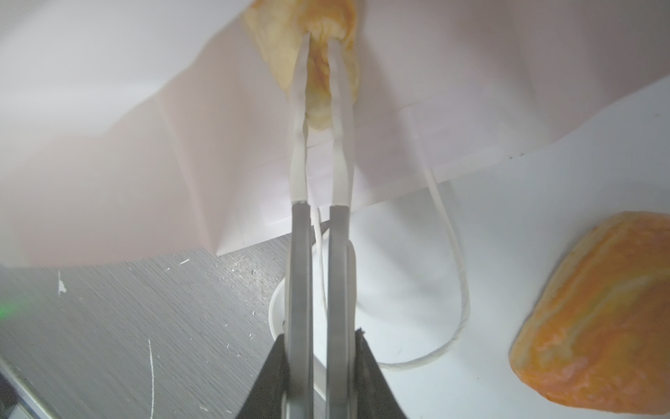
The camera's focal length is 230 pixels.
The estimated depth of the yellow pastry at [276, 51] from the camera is 0.121 m.
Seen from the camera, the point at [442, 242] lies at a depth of 0.157 m.
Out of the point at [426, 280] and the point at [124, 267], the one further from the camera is the point at [124, 267].
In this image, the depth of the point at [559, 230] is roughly 0.146 m.
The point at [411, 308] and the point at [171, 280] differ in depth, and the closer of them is the point at [411, 308].
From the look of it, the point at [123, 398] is 0.213 m from the camera.
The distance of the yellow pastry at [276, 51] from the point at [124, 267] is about 0.208 m.
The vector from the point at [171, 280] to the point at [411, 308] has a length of 0.191 m.
